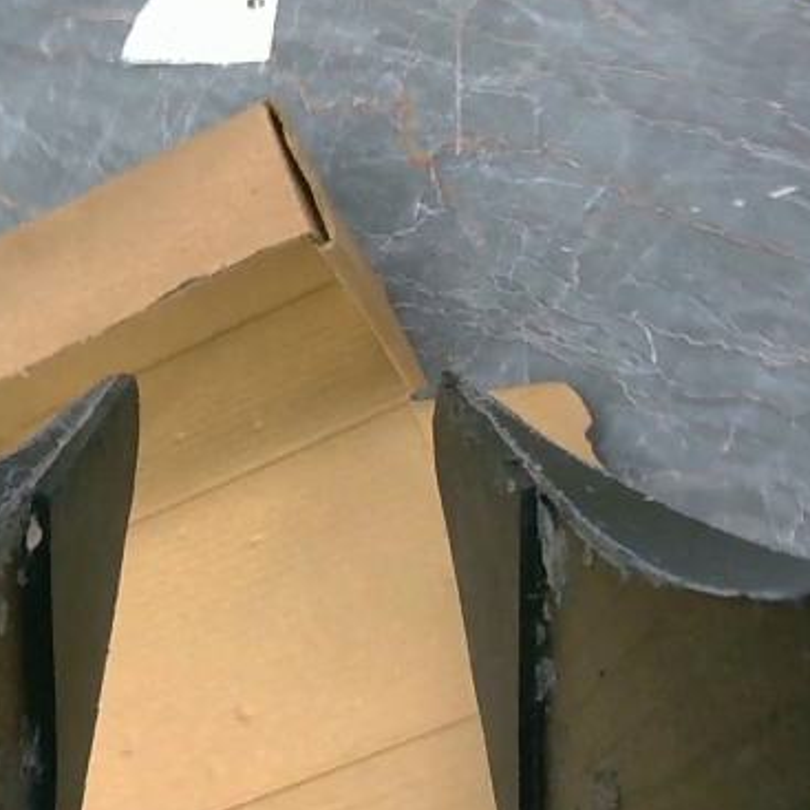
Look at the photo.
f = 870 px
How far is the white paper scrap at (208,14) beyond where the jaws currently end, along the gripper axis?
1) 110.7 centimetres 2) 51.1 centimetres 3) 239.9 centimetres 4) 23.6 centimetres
4

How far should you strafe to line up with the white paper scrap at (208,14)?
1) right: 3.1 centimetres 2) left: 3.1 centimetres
2

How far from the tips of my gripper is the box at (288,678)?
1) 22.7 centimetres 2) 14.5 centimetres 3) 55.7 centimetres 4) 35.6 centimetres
2

